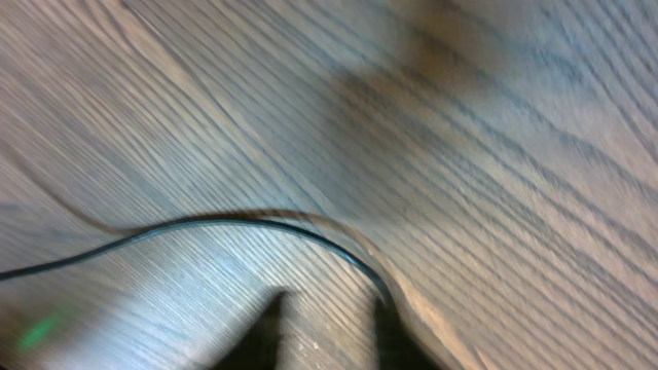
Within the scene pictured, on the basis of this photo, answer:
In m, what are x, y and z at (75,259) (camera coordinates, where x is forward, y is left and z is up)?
(0.233, 0.180, -0.052)

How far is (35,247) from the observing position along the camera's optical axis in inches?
9.30

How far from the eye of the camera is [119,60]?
0.164 m

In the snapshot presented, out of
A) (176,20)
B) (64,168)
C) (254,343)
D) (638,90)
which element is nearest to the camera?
(254,343)

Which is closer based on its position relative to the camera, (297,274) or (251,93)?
(251,93)

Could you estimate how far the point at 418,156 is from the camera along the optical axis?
156 mm

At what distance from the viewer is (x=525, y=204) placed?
0.513 feet

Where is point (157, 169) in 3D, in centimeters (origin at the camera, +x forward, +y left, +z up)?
(18.7, 9.7, 0.9)

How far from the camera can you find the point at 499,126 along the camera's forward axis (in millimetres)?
144

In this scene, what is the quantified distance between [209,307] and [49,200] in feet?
0.407

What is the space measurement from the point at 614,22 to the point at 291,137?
13.5 cm

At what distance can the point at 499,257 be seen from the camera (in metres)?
0.171

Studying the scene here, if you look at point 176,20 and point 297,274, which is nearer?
point 176,20

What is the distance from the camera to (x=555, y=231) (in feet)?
0.523

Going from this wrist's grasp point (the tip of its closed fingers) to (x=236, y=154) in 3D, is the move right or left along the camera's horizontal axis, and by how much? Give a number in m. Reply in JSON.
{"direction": "left", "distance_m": 0.047}

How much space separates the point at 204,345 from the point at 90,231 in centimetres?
11.3

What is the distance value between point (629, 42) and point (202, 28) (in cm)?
17.3

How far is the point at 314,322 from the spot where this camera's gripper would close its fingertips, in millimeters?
132

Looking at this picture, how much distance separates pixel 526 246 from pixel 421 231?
0.171 ft

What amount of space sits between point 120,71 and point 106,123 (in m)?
0.033

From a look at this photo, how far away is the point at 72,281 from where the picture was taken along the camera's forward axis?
24.4 centimetres

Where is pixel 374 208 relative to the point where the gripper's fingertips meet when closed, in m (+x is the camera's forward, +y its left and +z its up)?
(0.077, -0.024, 0.022)

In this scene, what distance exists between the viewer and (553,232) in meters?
0.160

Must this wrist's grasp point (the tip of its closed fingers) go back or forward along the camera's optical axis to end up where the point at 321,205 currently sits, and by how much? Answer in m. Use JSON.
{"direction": "forward", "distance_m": 0.082}

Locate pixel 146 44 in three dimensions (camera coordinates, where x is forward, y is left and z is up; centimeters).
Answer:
(15.8, 8.8, 6.7)

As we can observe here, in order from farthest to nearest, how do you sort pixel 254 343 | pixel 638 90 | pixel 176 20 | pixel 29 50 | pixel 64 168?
pixel 64 168
pixel 29 50
pixel 176 20
pixel 638 90
pixel 254 343
